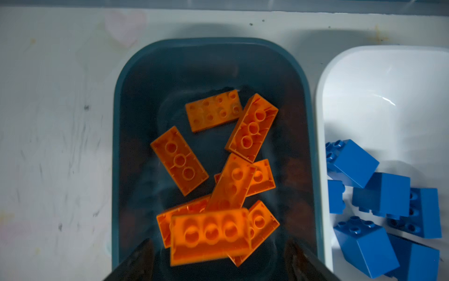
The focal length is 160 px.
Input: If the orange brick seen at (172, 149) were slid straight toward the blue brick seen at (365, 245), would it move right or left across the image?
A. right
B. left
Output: A.
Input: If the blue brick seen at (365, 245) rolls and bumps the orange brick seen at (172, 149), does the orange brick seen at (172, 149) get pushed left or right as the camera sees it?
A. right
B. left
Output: B.
